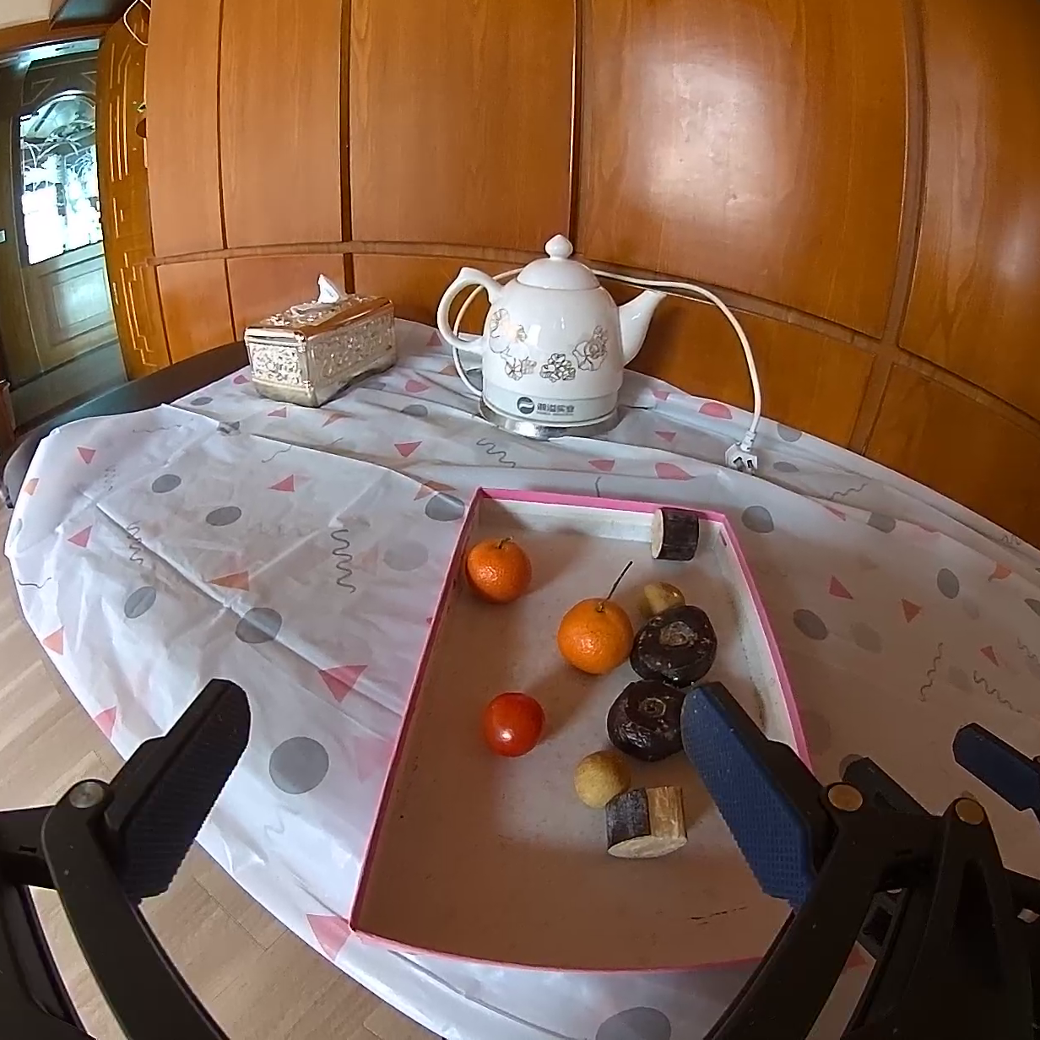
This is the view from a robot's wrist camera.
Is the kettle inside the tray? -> No, it's behind the tray.
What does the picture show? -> Gripper jaws are poised around a shallow tray of fruit and vegetables on a covered table, with a kettle and tissue box behind it.
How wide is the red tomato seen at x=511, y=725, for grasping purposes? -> 2.7 centimetres
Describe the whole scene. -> A table with a patterned plastic cover stands against wood-paneled walls, holding a white kettle, an ornate tissue box and a shallow pink-edged tray. In the tray are two orange citrus fruits, a red tomato, dark mushroom caps, small tan round items and cut pieces with dark skin. Black and blue gripper jaws reach in from the bottom of the view.
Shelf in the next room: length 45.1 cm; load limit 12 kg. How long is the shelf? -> 45.1 cm
